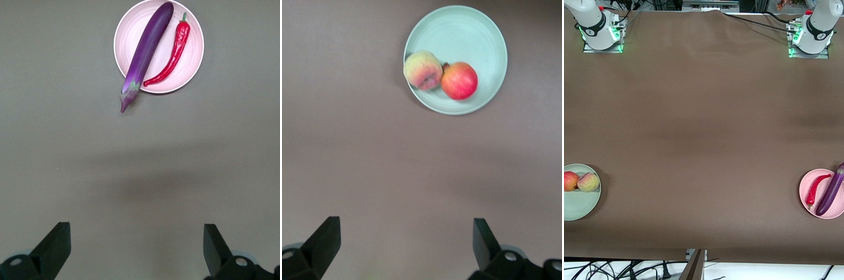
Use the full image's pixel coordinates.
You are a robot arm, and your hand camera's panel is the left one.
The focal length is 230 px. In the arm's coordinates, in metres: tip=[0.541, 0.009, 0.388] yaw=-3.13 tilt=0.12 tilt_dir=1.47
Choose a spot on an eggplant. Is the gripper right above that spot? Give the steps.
Eggplant: at (145, 53)
Where the gripper would land: (149, 135)
Offset right in the picture ≈ -0.005 m
Offset up in the picture ≈ 0.181 m
Picture right, in the arm's axes = (cos(yaw), sin(yaw)) = (cos(-3.13), sin(-3.13)) = (-1.000, -0.012)
Picture up, in the arm's axes = (-sin(yaw), cos(yaw)) = (0.012, -1.000)
Move = offset right × picture right + offset up × picture up = -0.005 × (-1.000, -0.012) + 0.181 × (0.012, -1.000) = (0.007, -0.181) m
New position = tip + move = (0.541, 0.009) + (0.007, -0.181) = (0.548, -0.172) m
Length of the move = √(0.007² + (-0.181)²) = 0.181 m
Lined up (within 0.02 m)? 0.181 ≥ 0.02, so no
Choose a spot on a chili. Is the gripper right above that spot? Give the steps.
Chili: at (172, 55)
Where the gripper would land: (149, 135)
Offset right in the picture ≈ 0.055 m
Offset up in the picture ≈ 0.179 m
Picture right, in the arm's axes = (cos(yaw), sin(yaw)) = (cos(-3.13), sin(-3.13)) = (-1.000, -0.012)
Picture up, in the arm's axes = (-sin(yaw), cos(yaw)) = (0.012, -1.000)
Move = offset right × picture right + offset up × picture up = 0.055 × (-1.000, -0.012) + 0.179 × (0.012, -1.000) = (-0.053, -0.180) m
New position = tip + move = (0.541, 0.009) + (-0.053, -0.180) = (0.488, -0.171) m
Length of the move = √((-0.053)² + (-0.180)²) = 0.188 m
Lined up (within 0.02 m)? 0.188 ≥ 0.02, so no
